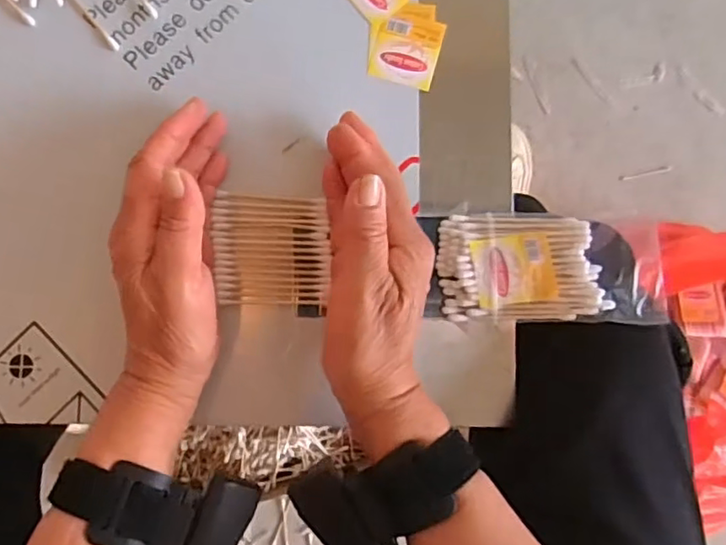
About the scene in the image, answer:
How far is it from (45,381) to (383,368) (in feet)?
0.671

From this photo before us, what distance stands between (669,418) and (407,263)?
171 millimetres

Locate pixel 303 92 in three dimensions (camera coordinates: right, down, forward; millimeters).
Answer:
(-38, -112, 356)

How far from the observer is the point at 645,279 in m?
0.352

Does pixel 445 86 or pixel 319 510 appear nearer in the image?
pixel 319 510

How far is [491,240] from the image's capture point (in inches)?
13.79

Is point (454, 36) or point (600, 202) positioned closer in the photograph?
point (454, 36)

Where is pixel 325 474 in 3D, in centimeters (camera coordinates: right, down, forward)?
(-2.1, 10.3, 30.8)

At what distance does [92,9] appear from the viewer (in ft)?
1.103

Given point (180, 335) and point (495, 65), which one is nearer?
point (180, 335)

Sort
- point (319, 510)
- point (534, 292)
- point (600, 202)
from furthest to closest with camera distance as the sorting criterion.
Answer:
point (600, 202), point (534, 292), point (319, 510)

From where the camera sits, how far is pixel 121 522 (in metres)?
0.255

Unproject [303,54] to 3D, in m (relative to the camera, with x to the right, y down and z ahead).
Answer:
(-0.037, -0.136, 0.355)

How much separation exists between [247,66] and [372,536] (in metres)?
0.274

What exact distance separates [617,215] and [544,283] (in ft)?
1.801

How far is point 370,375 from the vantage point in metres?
0.284

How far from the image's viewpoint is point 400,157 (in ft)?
1.180

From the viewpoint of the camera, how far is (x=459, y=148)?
36.3 centimetres

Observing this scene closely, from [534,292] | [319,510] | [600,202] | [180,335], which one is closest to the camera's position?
[180,335]

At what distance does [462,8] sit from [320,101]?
105 mm

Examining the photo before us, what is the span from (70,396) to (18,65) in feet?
0.670

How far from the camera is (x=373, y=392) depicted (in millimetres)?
285

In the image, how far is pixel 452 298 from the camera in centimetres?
35.6
